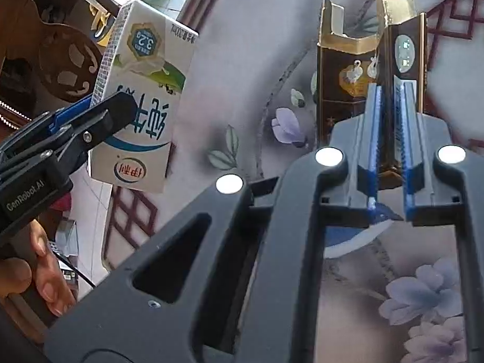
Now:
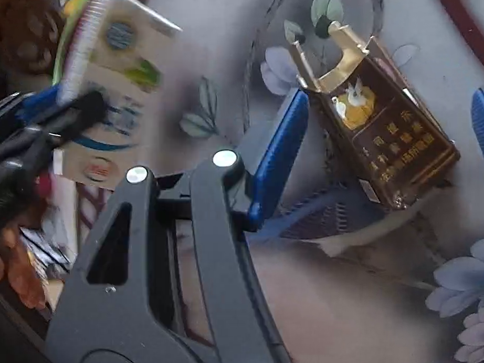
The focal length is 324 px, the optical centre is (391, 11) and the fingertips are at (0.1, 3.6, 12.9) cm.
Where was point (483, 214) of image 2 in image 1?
[427, 244]
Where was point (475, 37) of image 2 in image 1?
[430, 109]
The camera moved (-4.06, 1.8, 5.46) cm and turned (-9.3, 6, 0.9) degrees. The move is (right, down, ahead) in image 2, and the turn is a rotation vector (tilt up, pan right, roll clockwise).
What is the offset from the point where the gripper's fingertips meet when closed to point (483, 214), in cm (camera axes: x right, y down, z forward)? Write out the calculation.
In image 1: (427, 244)
Lens distortion: too large to triangulate
Estimated depth ≈ 13.5 cm
Right of the camera ≈ 4.7 cm
Down from the camera ≈ 10.3 cm
Offset = (right, down, depth) − fingertips = (4.7, 10.3, 13.5) − (0.1, 3.6, 12.9) = (4.6, 6.7, 0.6) cm
Between the fingers? no
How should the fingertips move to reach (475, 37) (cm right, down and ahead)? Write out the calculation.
In image 1: (430, 109)
Lens distortion: small
With the camera's turn undone = (430, 109) rotated by (9.3, -6, -0.9) degrees = (396, 53)
Disparity in x = 396 − 475 = -79 px
Pixels from centre = 396 − 391 = 5 px
Depth = (focal length × move right − pixels from centre × move ahead) / disparity = (324 × (-4.06) − 5 × 5.46) / (-79) = (-1315.44 − 27.3) / (-79) = -1342.74 / (-79) = 17.0 cm
Right of the camera ≈ 4.6 cm
Down from the camera ≈ 1.4 cm
Offset = (right, down, depth) − fingertips = (4.6, 1.4, 17.0) − (0.1, 3.6, 12.9) = (4.5, -2.2, 4.1) cm
Between the fingers? no
